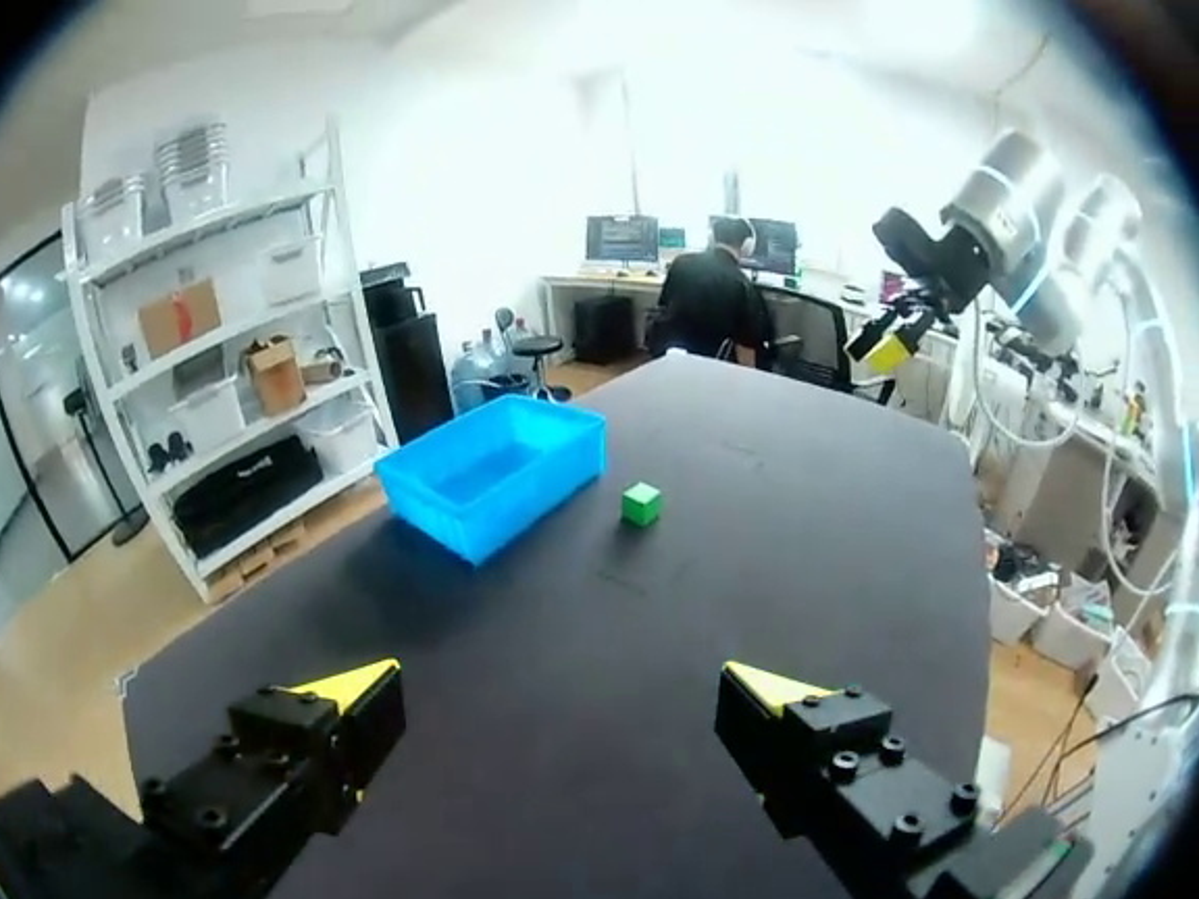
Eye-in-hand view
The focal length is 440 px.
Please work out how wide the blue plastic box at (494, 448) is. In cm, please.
24.3 cm
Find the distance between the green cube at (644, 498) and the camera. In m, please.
0.441 m
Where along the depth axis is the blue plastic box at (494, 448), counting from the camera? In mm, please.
592 mm
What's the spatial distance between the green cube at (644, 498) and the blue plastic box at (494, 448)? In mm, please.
242 mm
